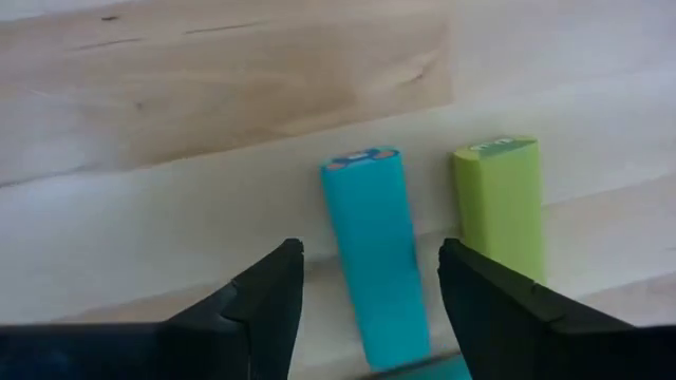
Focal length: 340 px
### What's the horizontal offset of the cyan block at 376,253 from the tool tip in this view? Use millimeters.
right by 1 millimetre

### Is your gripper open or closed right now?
Your gripper is open, with a gap between its two fingers.

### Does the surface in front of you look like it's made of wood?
Yes, it has a pale wood grain.

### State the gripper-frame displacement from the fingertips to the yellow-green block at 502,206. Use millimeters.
right by 43 millimetres, up by 13 millimetres, forward by 7 millimetres

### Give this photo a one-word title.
Blocks

